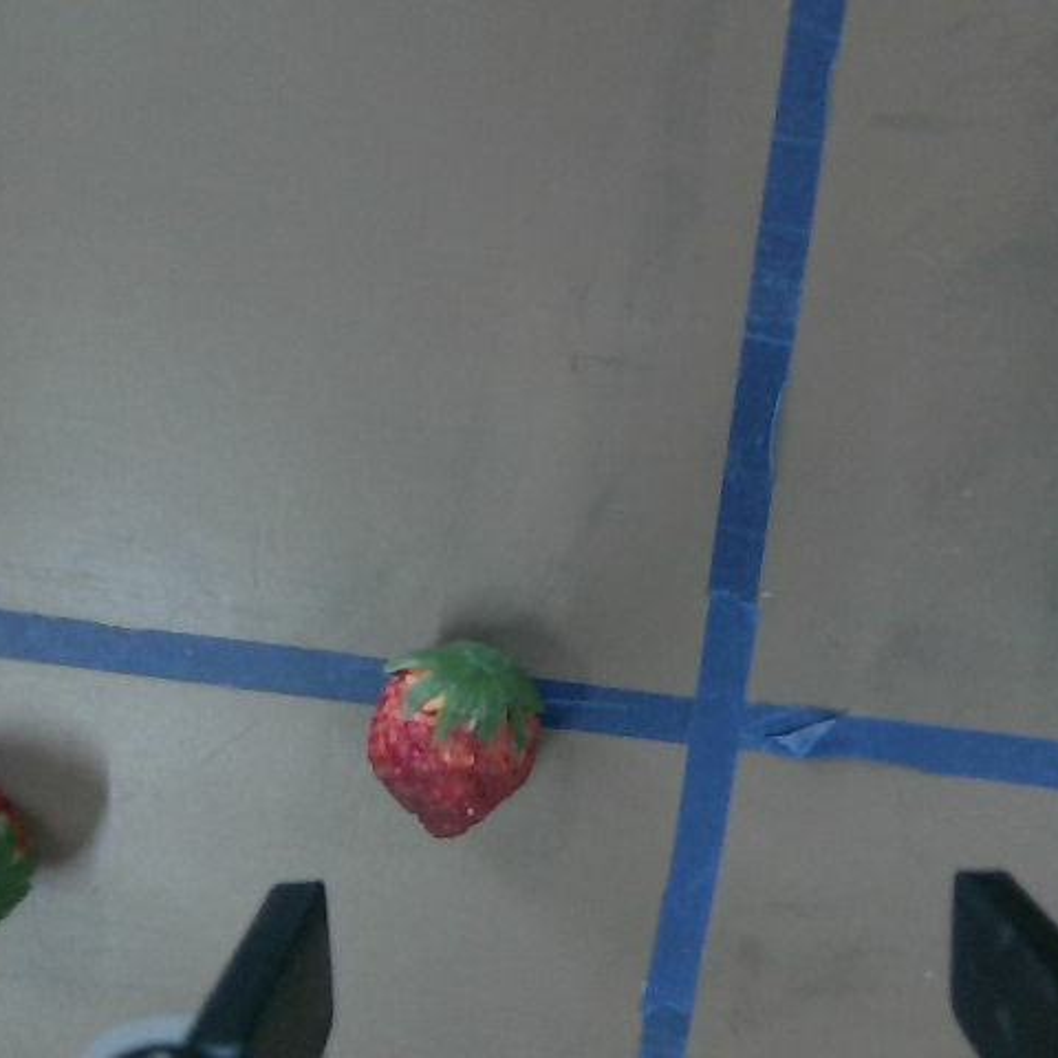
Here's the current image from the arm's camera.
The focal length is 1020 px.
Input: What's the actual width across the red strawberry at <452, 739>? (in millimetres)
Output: Approx. 33 millimeters.
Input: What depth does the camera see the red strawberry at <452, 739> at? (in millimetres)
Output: Approx. 178 millimeters.
